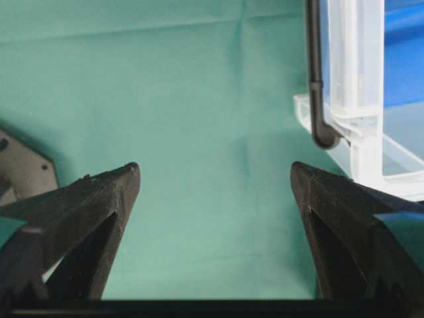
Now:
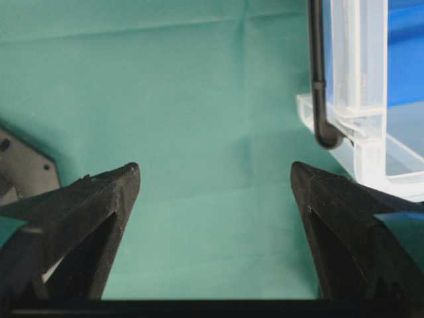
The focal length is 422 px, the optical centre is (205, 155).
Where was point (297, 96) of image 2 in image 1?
[295, 96]
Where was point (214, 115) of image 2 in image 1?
[212, 115]
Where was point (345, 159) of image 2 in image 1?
[342, 160]
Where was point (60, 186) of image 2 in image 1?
[59, 186]
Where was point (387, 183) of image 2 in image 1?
[383, 183]
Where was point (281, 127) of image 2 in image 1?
[279, 127]
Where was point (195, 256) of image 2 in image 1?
[193, 255]
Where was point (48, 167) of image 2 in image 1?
[45, 168]
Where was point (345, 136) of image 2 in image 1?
[342, 136]
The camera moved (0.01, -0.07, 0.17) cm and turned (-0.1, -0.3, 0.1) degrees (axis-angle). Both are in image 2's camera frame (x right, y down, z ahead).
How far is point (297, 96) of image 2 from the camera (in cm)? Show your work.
Match in image 1: (295, 96)
Lens distortion: small
Without the rotation = (295, 96) rotated by (0.1, 0.3, -0.1) degrees = (297, 95)
Shift in y = 95 - 96 = -1 px, too small to triangulate
Depth by eye ≈ 39.2 cm
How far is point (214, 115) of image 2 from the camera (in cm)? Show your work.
Match in image 1: (212, 115)
Lens distortion: small
Without the rotation = (212, 115) rotated by (0.1, 0.3, -0.1) degrees = (214, 114)
Shift in y = 114 - 115 = -1 px, too small to triangulate
Depth by eye ≈ 39.6 cm
